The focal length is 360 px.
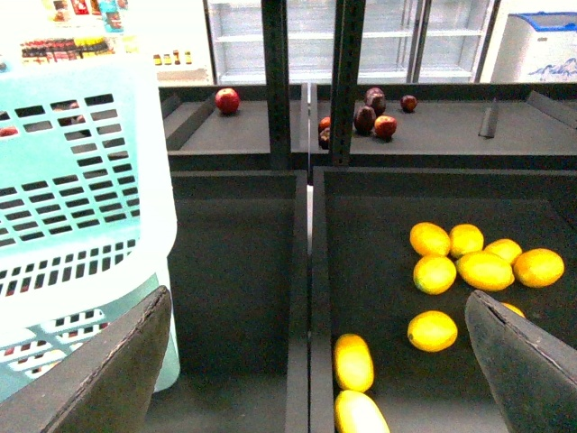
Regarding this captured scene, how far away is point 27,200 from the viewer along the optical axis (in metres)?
0.376

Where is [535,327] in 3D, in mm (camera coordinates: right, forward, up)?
(57, 82, -25)

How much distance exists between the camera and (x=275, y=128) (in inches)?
32.92

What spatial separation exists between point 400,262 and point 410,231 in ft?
0.305

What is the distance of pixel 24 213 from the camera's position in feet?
1.284

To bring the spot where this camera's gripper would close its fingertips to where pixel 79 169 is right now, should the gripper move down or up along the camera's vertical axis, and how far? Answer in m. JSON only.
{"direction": "up", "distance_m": 0.077}

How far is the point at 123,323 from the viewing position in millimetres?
81

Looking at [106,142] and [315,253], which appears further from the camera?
[315,253]

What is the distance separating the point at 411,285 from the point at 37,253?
58.2 centimetres

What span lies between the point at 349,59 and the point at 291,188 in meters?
0.304

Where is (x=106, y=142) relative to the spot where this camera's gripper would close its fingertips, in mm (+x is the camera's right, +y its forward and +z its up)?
(-195, 267, 103)

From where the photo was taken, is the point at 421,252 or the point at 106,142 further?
the point at 421,252

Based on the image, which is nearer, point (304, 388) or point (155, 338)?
point (155, 338)

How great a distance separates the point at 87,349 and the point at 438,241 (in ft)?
2.363

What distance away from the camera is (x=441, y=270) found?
0.634 metres

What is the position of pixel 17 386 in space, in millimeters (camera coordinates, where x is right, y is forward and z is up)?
(-194, 255, -119)

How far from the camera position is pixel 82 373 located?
0.219 feet

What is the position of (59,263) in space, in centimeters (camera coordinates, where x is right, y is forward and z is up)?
(-26.2, 40.7, -4.9)

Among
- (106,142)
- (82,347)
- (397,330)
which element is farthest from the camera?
(397,330)

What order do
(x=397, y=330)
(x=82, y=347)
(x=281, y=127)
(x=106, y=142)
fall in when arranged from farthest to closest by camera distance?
(x=281, y=127) → (x=397, y=330) → (x=106, y=142) → (x=82, y=347)

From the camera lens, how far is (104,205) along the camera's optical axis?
410 mm

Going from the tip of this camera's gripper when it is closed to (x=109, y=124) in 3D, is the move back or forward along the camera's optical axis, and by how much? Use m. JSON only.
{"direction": "forward", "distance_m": 0.245}

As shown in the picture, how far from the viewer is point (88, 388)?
0.065m

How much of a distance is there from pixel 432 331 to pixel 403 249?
25.2 centimetres

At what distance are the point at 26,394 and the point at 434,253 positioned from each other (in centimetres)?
71.2

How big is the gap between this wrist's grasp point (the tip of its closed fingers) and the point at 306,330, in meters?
0.412

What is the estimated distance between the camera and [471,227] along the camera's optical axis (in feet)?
2.415
